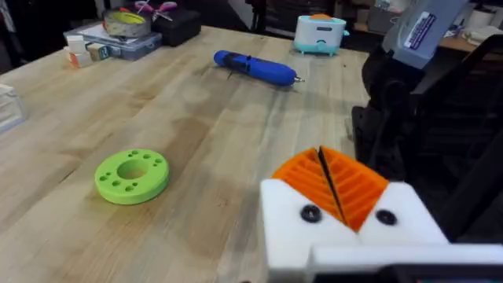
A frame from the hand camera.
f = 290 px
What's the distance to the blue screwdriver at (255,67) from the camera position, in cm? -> about 63.7 centimetres
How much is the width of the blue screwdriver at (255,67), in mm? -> about 43 millimetres
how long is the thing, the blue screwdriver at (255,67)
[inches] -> about 8.5 inches
